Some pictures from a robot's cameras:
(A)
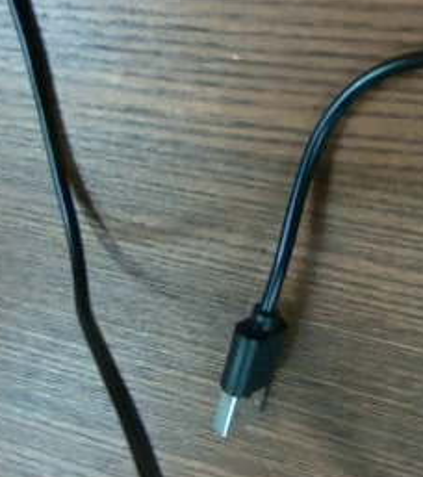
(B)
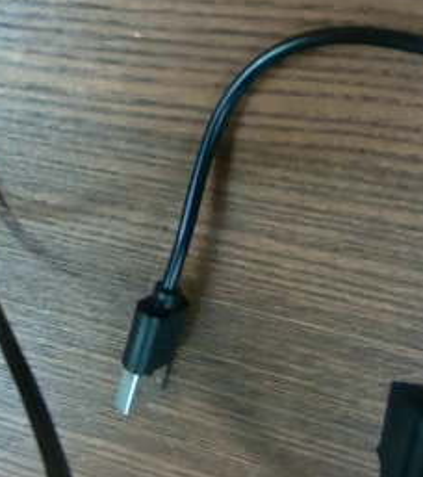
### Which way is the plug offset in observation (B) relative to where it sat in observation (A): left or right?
Left.

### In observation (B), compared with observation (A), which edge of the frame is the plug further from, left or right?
Right.

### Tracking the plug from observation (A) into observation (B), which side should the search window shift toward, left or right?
Left.

